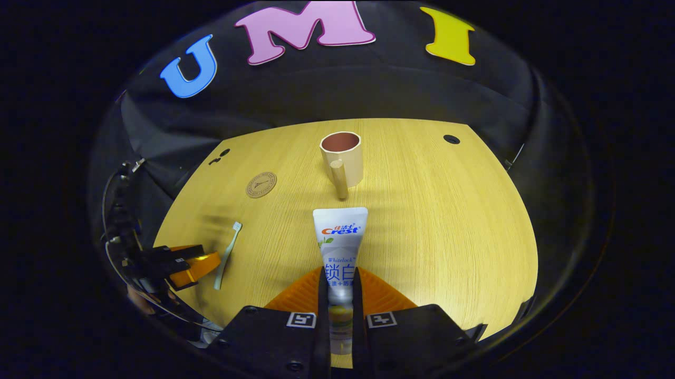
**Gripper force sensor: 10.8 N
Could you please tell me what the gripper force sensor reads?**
The gripper force sensor reads 10.8 N.

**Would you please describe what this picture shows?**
A gripper holds a white Crest tube over a wooden table with a mug, a round coaster and a toothbrush, while another gripper is at the left and large colourful letters hang on a dark backdrop.

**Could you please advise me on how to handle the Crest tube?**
Grip it gently but firmly, so that it doesn't slip and its contents aren't squeezed out.

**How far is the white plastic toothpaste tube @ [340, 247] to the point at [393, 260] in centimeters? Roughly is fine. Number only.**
16

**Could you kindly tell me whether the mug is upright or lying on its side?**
The mug is standing upright.

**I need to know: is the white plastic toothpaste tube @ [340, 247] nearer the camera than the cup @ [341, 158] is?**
Yes.

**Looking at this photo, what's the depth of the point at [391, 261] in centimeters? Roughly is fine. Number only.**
24

